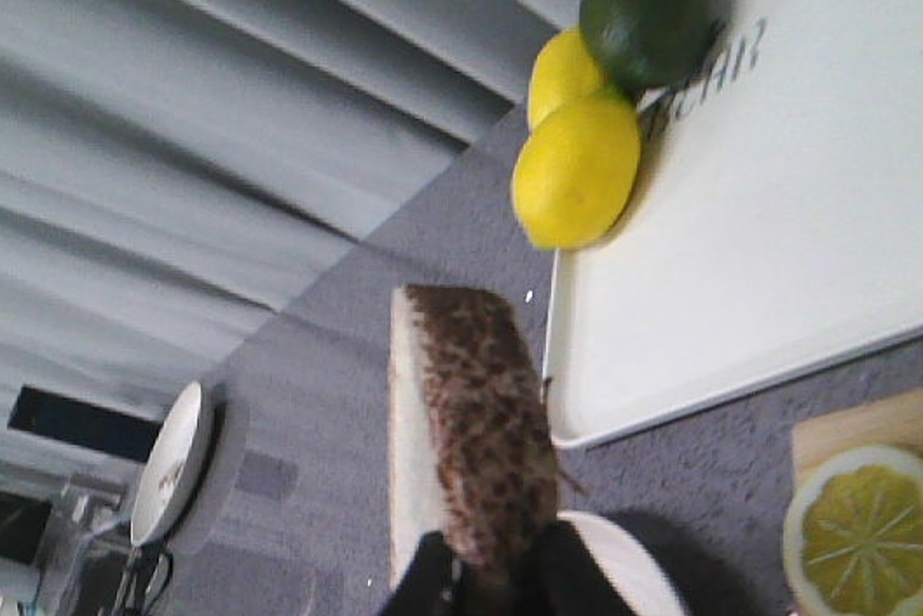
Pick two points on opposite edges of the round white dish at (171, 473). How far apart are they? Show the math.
Actual size ≈ 20.2 cm
Edges: (141, 545), (205, 392)
Size in pixels = sqrt((205 - 141)^2 + (545 - 392)^2) = 166 px
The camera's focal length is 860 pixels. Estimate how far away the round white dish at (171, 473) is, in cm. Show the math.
Distance from the camera = focal length * actual size / size in pixels = 860 * 20.2 / 166 = 104.7 cm
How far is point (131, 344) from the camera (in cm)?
118.5
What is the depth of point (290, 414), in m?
0.85
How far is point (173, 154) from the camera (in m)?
0.77
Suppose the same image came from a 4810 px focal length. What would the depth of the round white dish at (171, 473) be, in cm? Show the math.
Distance from the camera = focal length * actual size / size in pixels = 4810 * 20.2 / 166 = 585.3 cm
